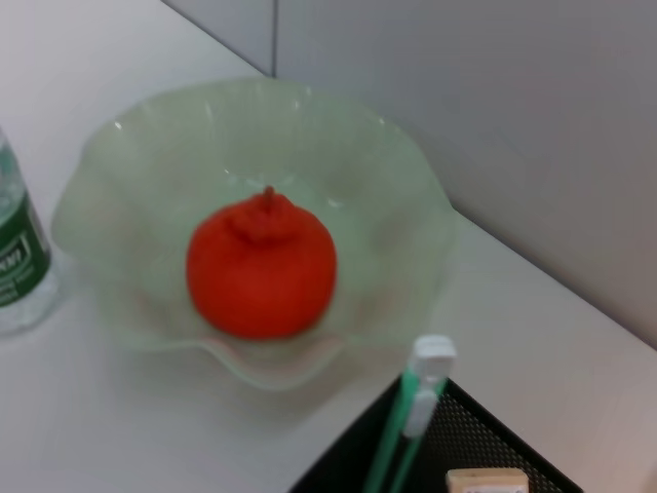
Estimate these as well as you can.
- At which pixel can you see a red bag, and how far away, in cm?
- No red bag in view, so I can't say.
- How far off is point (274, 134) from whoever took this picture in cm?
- The depth is 42.2 cm.
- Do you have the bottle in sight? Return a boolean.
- True
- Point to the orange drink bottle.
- I don't see the orange drink bottle anywhere in the frame.
